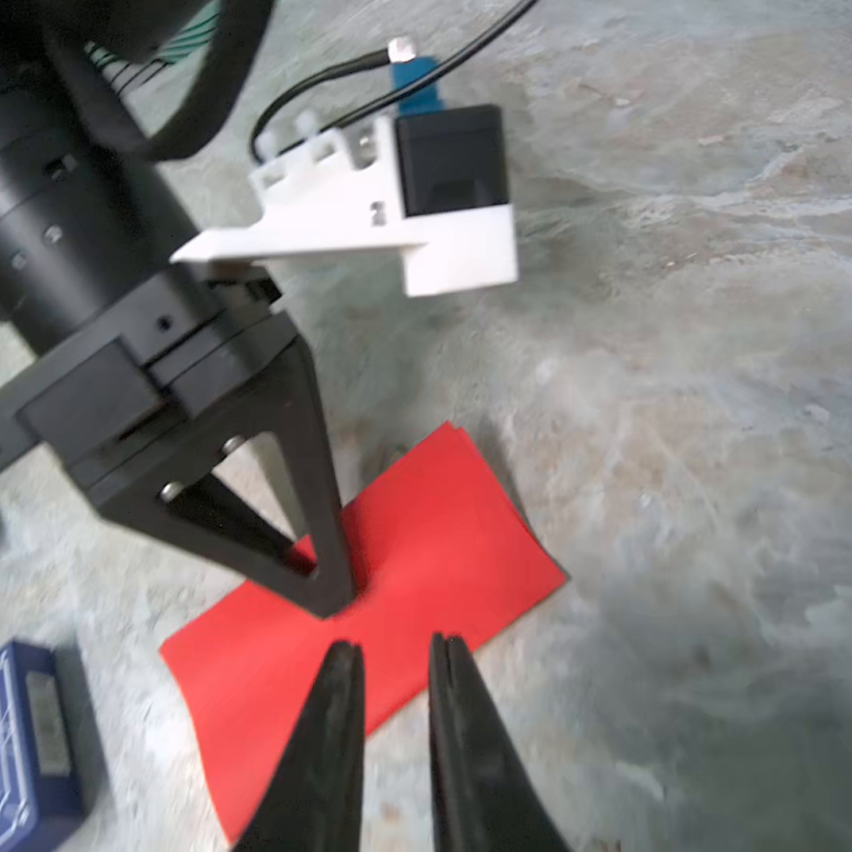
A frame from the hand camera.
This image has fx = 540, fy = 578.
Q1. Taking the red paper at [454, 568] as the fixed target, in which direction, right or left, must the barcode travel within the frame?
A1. Right

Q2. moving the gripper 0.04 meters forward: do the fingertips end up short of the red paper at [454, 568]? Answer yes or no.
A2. Yes

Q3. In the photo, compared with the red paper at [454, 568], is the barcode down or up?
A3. Down

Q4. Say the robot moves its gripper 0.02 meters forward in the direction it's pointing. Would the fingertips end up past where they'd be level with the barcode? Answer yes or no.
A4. No

